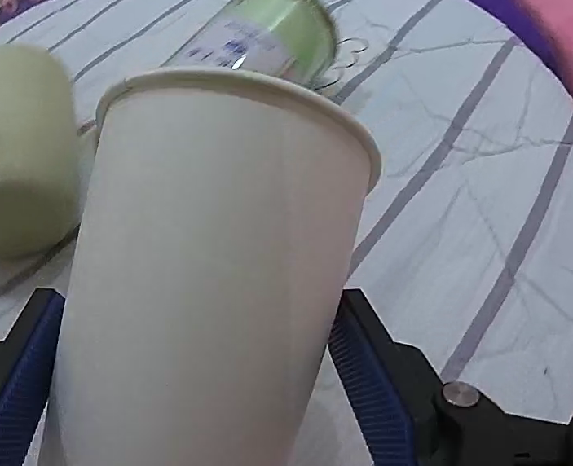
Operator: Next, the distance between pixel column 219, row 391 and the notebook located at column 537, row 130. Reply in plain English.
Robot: I'd need a view that shows the notebook, and this one doesn't.
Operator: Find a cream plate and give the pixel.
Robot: I can't answer that: there isn't a cream plate in the photo.
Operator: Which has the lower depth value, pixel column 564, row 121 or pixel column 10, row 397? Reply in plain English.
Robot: Between pixel column 564, row 121 and pixel column 10, row 397, the one closer to the camera is pixel column 10, row 397.
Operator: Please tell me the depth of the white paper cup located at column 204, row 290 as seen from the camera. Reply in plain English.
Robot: The image puts the white paper cup located at column 204, row 290 at a depth of 89 millimetres.
